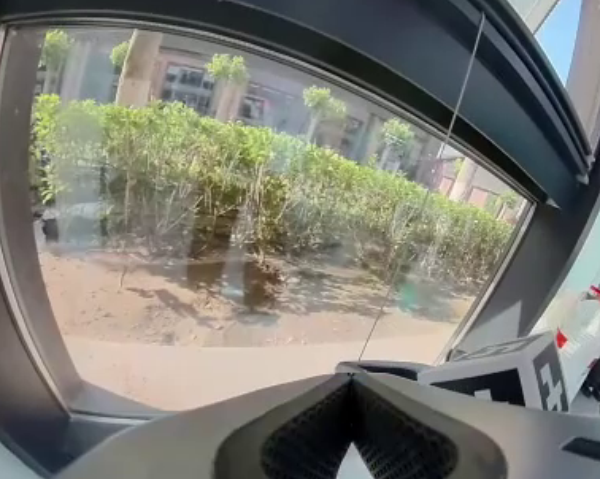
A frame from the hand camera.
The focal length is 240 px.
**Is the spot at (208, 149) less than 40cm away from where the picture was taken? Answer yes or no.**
yes

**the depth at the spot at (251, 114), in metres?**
~0.269m

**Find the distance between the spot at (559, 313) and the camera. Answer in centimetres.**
~62.2cm

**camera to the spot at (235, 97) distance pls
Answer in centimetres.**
~25.6cm

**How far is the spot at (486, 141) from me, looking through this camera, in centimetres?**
~22.3cm

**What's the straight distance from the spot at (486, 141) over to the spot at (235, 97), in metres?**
~0.296m

